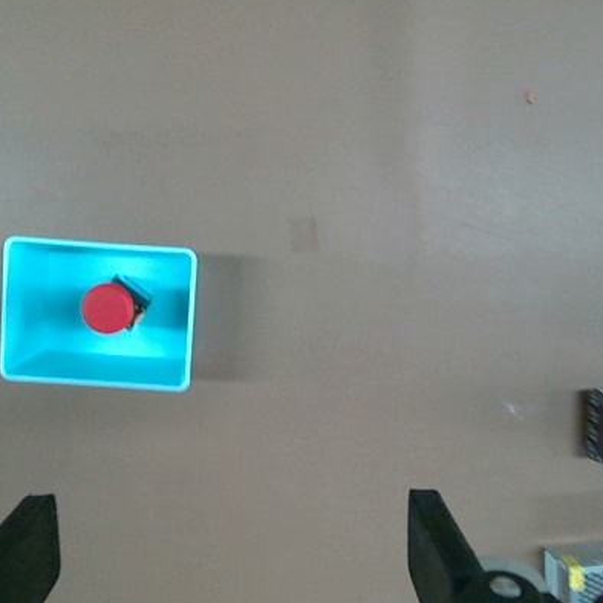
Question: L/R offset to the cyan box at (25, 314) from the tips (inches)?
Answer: Left 7.5 in.

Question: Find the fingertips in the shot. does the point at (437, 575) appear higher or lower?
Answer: Lower.

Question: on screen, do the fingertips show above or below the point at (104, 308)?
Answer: Below.

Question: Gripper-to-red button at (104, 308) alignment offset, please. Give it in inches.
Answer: Left 4.6 in, then up 0.7 in.

